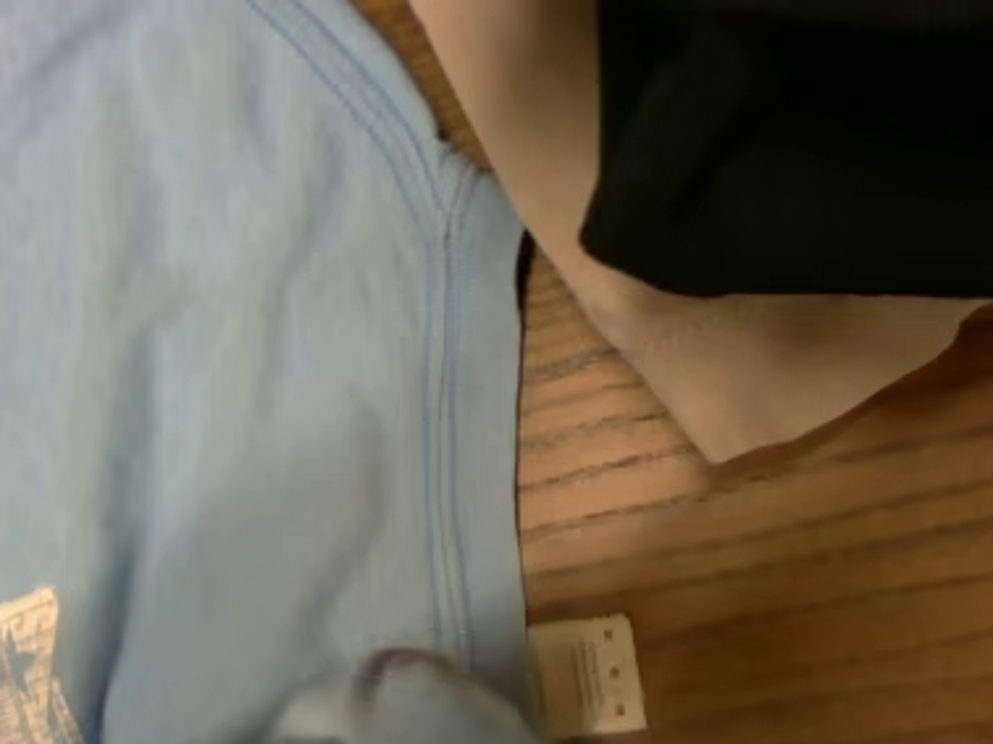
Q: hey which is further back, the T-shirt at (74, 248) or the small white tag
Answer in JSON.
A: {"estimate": "T-shirt"}
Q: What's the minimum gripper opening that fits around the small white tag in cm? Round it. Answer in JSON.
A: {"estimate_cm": 2}
